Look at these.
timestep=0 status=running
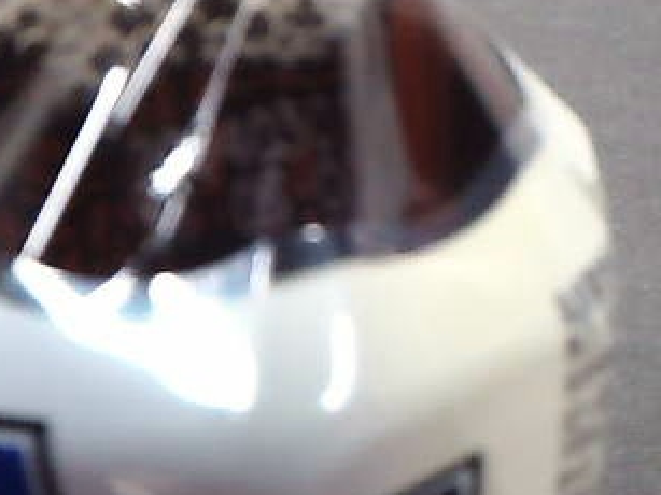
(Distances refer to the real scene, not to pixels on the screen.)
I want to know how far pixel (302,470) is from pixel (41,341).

0.7 inches

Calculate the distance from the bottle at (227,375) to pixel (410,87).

4.6 inches

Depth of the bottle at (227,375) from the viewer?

2.3 inches

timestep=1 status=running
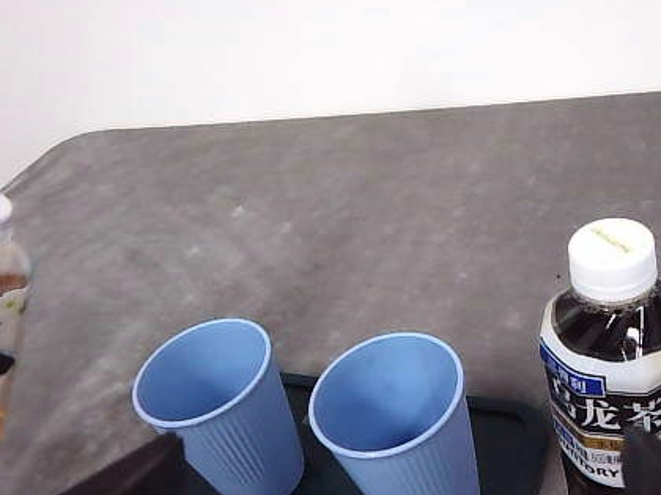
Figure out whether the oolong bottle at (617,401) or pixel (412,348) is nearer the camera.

the oolong bottle at (617,401)

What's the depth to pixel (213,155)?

34.9 inches

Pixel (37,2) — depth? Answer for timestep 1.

37.2 inches

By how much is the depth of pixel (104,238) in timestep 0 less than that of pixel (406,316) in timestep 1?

19.4 inches

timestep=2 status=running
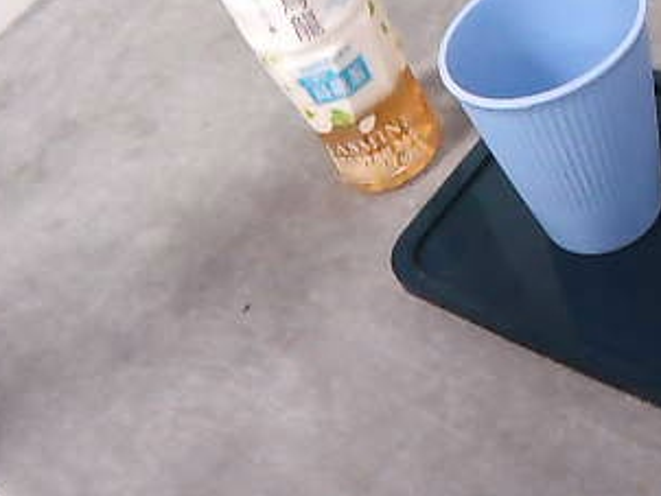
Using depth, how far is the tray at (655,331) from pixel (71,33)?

22.7 inches

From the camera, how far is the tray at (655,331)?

15.5 inches

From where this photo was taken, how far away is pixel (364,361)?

18.1 inches

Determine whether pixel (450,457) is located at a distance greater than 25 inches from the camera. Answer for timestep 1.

no

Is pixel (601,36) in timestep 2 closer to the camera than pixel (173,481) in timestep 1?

no

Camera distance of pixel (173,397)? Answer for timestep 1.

17.2 inches

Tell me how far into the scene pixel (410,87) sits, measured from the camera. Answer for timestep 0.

6.7 inches

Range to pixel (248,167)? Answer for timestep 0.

2.6 inches

